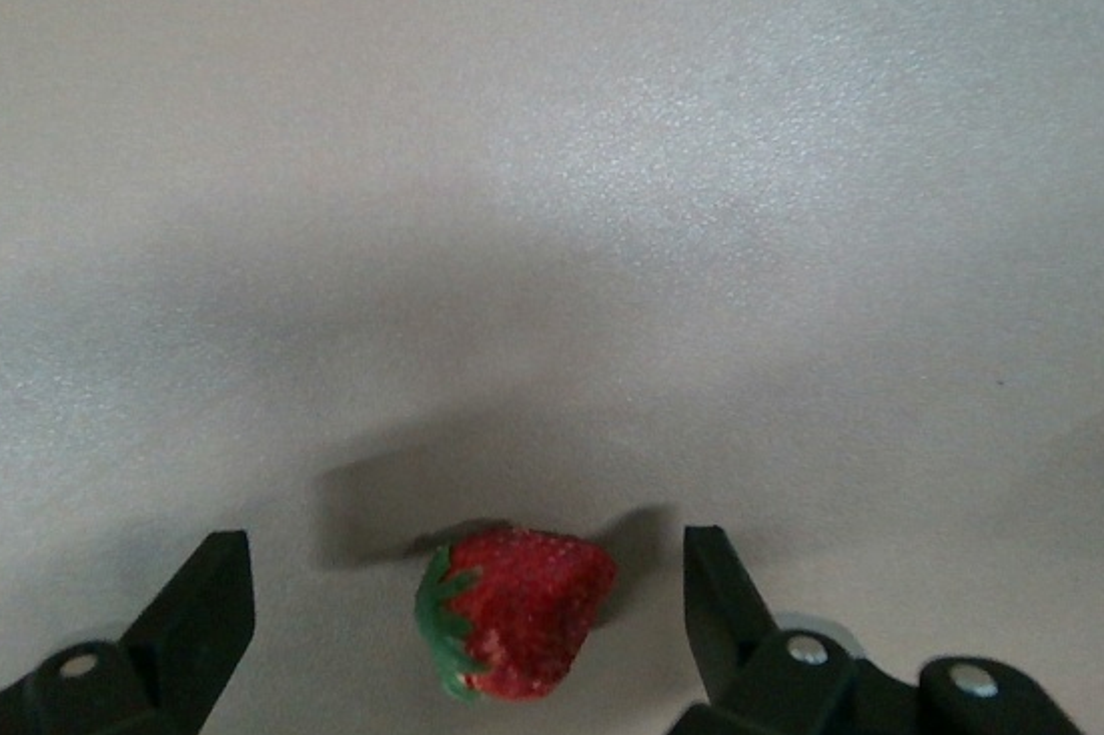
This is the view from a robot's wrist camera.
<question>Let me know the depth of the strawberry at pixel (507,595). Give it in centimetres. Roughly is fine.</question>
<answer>14 cm</answer>
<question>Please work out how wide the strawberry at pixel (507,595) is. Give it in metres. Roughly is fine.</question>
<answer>0.03 m</answer>
